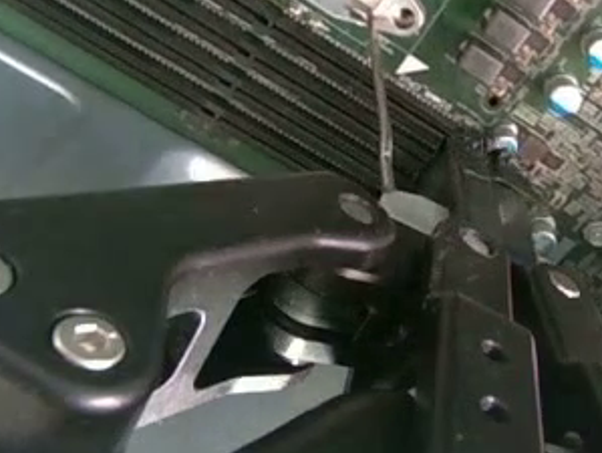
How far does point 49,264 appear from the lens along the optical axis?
79 mm

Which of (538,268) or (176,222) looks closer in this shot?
(176,222)

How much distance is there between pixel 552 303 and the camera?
0.111 metres

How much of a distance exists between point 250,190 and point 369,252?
0.057 feet

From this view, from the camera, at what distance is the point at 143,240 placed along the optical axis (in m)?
0.087

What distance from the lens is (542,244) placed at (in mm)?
219

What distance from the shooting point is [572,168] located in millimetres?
214

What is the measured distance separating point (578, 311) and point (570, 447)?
1.10 inches

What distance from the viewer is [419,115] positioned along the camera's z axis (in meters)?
0.213

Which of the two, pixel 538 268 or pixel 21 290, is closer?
pixel 21 290

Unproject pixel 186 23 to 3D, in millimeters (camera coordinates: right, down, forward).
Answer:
(-29, -52, 210)

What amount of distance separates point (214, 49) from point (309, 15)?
27mm

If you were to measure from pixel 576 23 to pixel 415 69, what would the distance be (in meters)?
0.042

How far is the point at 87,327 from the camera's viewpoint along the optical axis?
0.074 metres

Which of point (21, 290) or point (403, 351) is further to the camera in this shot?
point (403, 351)

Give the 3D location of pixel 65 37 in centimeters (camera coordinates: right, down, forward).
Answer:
(-6.0, -4.9, 21.8)

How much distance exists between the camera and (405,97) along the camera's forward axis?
21.1 cm
